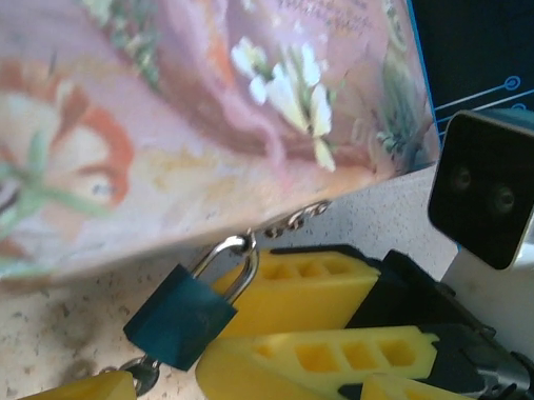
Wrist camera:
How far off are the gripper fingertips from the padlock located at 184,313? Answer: 2.8 centimetres from the fingertips.
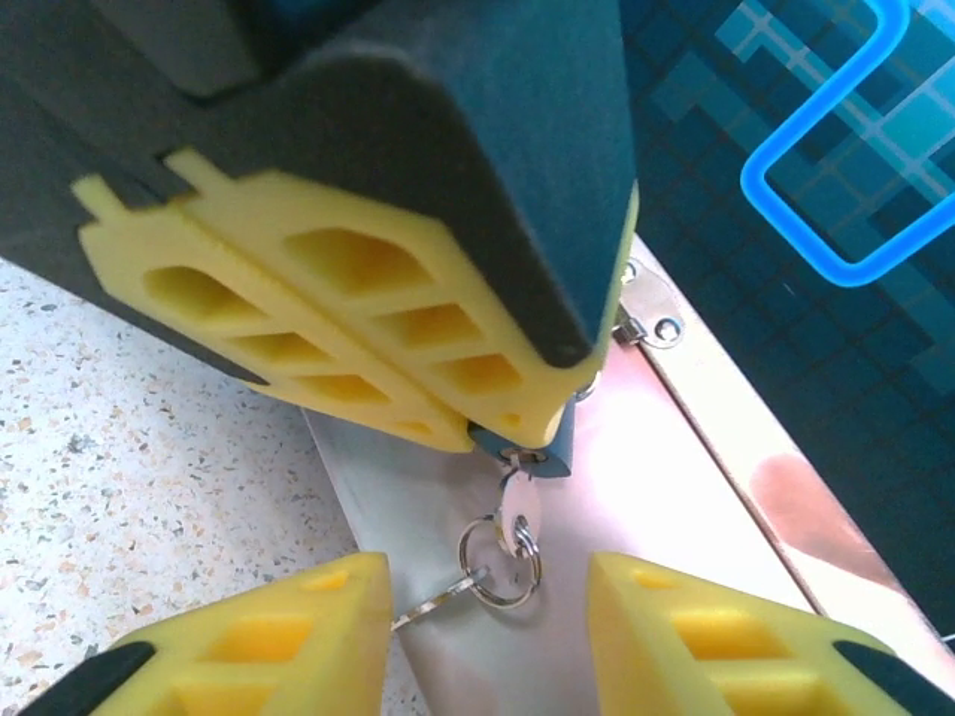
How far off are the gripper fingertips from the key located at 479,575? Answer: 1.7 centimetres from the fingertips.
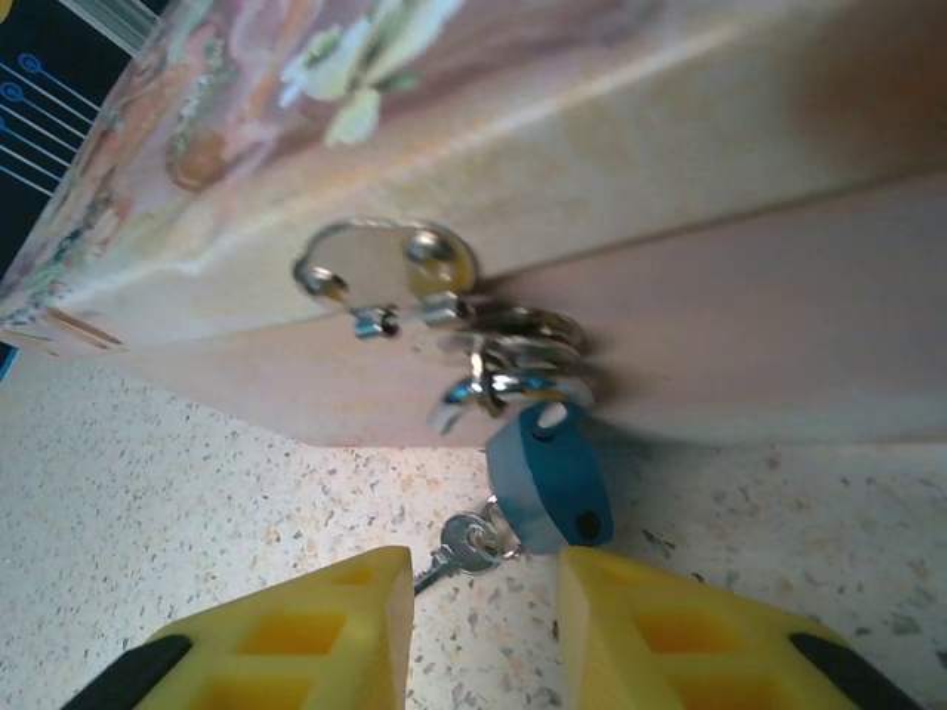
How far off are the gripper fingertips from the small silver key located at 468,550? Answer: 3.6 centimetres from the fingertips.
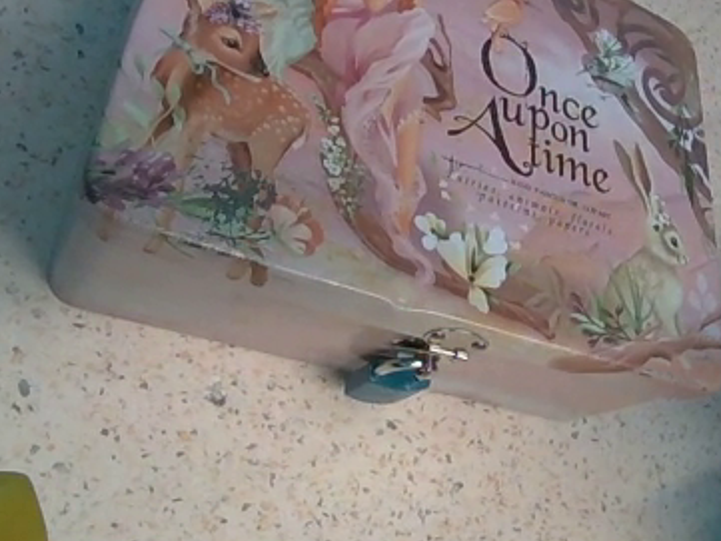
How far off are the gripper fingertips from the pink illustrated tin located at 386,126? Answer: 17.8 centimetres from the fingertips.
